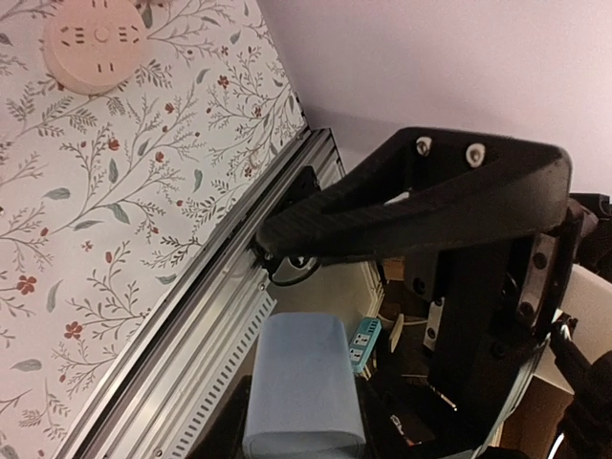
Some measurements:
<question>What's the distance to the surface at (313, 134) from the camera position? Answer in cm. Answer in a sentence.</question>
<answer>Seen from the camera, the surface at (313, 134) lies at a depth of 61.2 cm.</answer>
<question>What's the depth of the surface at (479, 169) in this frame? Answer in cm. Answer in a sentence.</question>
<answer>Looking through the camera, the surface at (479, 169) is about 7.0 cm away.</answer>
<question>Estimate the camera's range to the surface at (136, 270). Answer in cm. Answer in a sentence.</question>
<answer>Looking through the camera, the surface at (136, 270) is about 30.3 cm away.</answer>
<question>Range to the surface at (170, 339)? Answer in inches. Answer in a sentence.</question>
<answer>The z-distance from the camera to the surface at (170, 339) is 13.4 in.</answer>
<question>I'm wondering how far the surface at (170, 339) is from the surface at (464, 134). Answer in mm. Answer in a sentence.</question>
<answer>From the surface at (464, 134) to the surface at (170, 339) it is 359 mm.</answer>
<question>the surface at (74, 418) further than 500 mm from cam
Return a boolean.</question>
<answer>False</answer>
